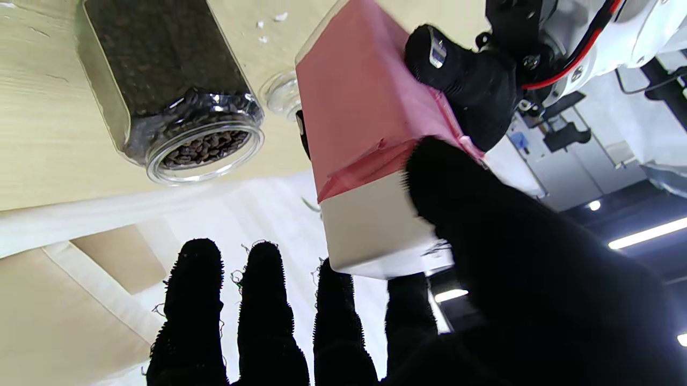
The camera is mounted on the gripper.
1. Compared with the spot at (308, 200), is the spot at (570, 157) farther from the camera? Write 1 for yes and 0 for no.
1
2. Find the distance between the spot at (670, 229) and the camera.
308.6 centimeters
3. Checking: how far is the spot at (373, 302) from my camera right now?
91.4 centimeters
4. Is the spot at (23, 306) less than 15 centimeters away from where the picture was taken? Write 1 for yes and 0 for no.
0
